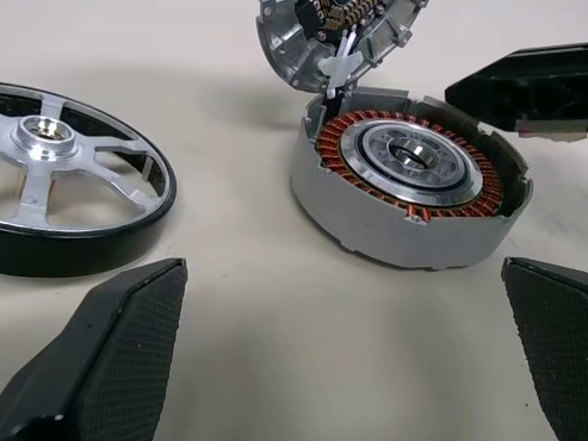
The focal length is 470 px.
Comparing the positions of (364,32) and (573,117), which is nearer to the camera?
(573,117)

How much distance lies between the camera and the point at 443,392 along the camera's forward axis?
0.134 metres

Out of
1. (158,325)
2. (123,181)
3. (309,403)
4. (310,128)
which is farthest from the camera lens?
(310,128)

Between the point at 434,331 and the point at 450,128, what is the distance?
107mm

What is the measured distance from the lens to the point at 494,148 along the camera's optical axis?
0.203 m

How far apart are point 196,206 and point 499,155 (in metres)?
0.129

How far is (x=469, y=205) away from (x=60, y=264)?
13.8 cm

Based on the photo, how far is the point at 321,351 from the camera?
0.457 feet

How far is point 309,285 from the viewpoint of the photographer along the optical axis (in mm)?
159

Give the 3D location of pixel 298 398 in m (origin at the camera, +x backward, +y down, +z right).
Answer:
(-0.126, 0.048, 0.001)

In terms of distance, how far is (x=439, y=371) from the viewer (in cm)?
14.0

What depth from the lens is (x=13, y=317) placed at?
0.129m

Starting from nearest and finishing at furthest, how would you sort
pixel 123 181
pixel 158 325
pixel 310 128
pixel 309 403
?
pixel 158 325
pixel 309 403
pixel 123 181
pixel 310 128

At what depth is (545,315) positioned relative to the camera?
0.279ft

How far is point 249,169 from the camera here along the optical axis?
20.2 centimetres

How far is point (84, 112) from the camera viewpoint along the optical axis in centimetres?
17.8

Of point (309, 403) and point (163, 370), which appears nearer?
point (163, 370)

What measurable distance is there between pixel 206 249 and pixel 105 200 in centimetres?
4.2

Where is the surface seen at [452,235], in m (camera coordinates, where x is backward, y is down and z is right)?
(-0.161, 0.005, 0.055)

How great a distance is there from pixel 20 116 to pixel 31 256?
67 millimetres

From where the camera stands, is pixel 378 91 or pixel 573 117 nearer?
pixel 573 117

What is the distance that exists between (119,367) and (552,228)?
0.675ft

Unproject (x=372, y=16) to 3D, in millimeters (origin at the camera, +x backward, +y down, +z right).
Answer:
(-201, -87, 33)
